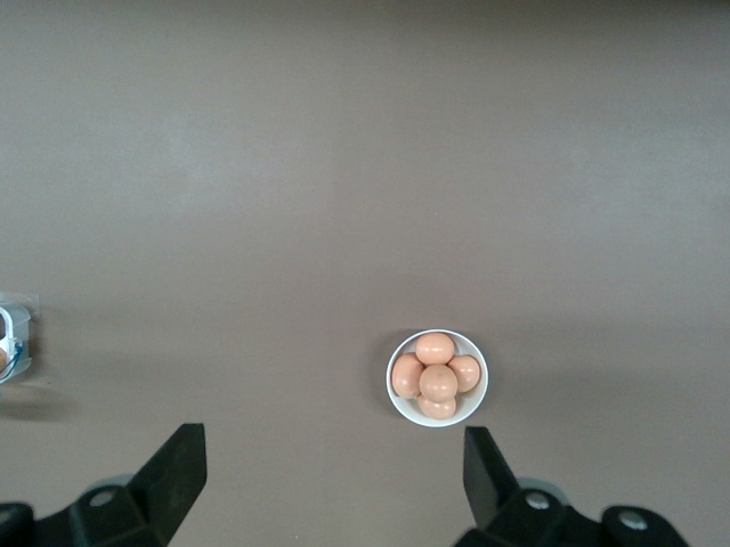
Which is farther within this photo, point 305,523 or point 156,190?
point 305,523

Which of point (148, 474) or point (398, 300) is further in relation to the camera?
point (398, 300)

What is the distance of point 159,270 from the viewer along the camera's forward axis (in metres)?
0.553

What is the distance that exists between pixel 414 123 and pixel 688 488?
23.05 inches

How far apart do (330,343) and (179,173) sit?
0.917ft

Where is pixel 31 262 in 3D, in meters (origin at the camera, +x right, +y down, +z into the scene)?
(-0.428, -0.016, 0.556)

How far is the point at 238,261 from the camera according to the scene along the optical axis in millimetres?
549

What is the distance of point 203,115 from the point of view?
0.528 meters

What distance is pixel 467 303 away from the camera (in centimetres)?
54.8

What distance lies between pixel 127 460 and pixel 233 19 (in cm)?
57.6

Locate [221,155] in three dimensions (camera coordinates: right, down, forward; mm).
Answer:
(-177, -145, 534)

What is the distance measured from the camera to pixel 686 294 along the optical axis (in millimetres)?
541

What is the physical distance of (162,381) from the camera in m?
0.570

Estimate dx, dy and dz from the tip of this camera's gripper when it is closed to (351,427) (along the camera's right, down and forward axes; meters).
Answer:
(-0.010, 0.138, 0.407)

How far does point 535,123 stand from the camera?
0.521 metres

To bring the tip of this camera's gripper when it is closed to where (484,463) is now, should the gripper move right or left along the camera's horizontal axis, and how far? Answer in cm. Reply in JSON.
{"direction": "right", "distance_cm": 4.3}

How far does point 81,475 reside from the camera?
587 mm

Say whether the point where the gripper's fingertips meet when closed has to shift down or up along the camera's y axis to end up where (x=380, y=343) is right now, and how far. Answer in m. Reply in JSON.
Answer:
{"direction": "down", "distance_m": 0.026}

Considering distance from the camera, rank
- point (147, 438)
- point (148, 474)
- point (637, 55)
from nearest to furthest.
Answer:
point (148, 474) < point (637, 55) < point (147, 438)

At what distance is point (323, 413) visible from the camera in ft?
1.869

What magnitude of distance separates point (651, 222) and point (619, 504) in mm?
367

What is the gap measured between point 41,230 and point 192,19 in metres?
0.321

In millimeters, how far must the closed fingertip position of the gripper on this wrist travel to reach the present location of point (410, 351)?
389

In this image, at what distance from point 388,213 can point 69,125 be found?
40.4 cm

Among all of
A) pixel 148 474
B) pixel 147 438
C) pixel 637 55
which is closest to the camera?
pixel 148 474

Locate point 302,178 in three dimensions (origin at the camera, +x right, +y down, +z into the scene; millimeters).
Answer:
(-79, -118, 535)

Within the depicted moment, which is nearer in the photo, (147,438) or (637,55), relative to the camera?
(637,55)
